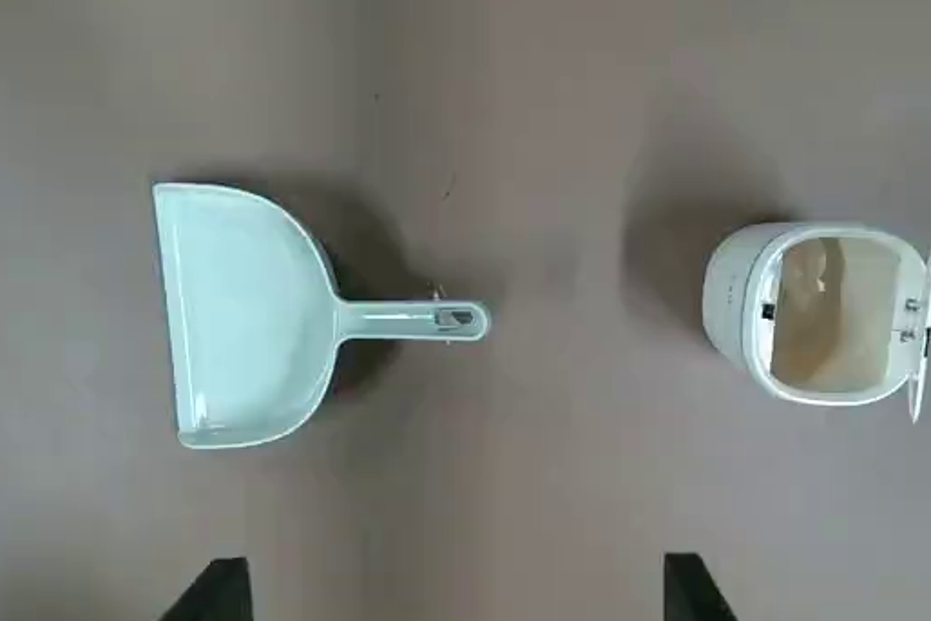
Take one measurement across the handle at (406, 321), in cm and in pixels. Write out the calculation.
True span ≈ 12.2 cm
Edge pixels: (341, 321), (489, 321)
Span in the image = 489 - 341 = 148 px
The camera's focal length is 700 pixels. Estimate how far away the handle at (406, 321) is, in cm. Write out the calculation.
Depth = focal length · true span / span in the image = 700 · 12.2 / 148 = 57.7 cm
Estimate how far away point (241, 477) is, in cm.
64.9
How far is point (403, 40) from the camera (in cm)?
58.9
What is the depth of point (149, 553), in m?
0.658
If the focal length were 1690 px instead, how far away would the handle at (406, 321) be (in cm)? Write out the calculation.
Depth = focal length · true span / span in the image = 1690 · 12.2 / 148 = 139.3 cm
